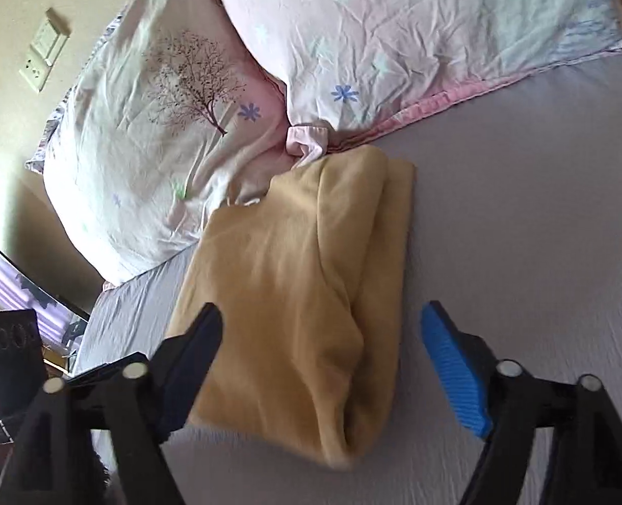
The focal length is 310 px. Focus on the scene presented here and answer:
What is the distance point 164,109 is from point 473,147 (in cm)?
32.8

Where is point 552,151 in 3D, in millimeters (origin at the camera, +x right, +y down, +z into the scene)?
(176, -72, 173)

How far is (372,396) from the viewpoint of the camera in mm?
154

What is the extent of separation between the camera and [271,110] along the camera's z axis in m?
0.341

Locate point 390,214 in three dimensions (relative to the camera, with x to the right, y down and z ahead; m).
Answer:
(0.057, -0.027, 0.223)

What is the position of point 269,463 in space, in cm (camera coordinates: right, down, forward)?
(-2.9, 14.2, 17.7)

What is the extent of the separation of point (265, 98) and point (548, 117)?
29.7cm

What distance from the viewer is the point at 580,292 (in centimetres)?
12.0

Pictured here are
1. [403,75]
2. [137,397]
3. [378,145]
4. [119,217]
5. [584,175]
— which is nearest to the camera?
[137,397]

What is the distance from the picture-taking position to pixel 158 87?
29.8 centimetres

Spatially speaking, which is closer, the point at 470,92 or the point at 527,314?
the point at 527,314

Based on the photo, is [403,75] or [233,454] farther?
[403,75]

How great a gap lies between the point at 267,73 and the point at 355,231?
24.6cm

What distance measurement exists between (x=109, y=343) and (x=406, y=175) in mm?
532

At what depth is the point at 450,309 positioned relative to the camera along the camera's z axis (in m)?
0.170

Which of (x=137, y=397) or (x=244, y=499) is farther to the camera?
(x=244, y=499)

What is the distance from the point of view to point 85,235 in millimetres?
479

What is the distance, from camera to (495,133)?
0.219 m

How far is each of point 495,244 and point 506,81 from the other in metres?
0.189

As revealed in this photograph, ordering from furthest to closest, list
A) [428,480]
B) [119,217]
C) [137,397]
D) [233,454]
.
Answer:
1. [119,217]
2. [233,454]
3. [428,480]
4. [137,397]

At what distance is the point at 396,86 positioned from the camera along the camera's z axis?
257 mm

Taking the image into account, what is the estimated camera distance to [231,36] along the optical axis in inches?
11.38

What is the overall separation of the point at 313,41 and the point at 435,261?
0.700 ft
